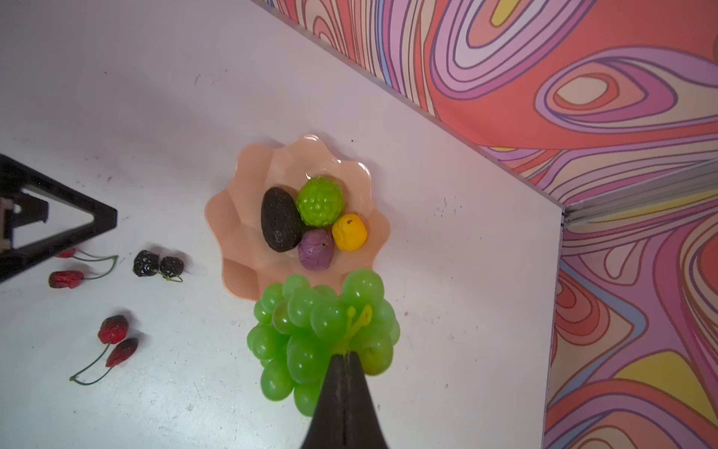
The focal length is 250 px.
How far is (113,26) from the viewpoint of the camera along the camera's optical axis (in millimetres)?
406

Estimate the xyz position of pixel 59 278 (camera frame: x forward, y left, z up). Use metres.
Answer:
(0.291, 0.332, -0.060)

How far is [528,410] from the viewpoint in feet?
1.474

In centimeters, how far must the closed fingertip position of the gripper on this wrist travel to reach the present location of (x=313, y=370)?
1.2

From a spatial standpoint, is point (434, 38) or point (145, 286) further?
point (434, 38)

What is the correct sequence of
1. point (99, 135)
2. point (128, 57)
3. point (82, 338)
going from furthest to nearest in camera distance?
point (128, 57) → point (99, 135) → point (82, 338)

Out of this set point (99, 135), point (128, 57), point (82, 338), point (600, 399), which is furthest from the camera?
point (600, 399)

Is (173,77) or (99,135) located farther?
(173,77)

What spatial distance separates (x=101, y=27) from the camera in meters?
0.399

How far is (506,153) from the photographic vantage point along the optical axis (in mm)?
589

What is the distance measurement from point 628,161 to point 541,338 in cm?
36.9

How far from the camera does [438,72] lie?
50.4 cm

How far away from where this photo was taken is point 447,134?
1.829ft

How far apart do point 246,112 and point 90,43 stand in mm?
243

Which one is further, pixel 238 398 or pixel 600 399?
pixel 600 399

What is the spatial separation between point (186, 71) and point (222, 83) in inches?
2.23

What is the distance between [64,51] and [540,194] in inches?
36.63

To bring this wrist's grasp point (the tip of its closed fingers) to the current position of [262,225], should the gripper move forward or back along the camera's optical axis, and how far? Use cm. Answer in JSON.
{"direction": "forward", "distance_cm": 26.2}

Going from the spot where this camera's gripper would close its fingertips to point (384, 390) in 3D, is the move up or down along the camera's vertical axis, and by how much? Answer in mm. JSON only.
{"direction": "down", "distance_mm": 191}

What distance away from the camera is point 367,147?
0.488 m

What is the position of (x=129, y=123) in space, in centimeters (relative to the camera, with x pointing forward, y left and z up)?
(37.7, 32.4, 14.1)

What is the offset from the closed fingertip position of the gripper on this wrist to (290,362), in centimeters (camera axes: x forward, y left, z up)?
(0.5, 2.1, -0.1)

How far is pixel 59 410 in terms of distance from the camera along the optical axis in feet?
0.930

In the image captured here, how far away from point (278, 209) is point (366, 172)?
0.484ft

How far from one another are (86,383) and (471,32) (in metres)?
0.724

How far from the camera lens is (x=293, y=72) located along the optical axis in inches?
18.97

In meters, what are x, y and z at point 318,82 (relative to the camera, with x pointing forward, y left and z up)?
(0.493, 0.053, 0.258)
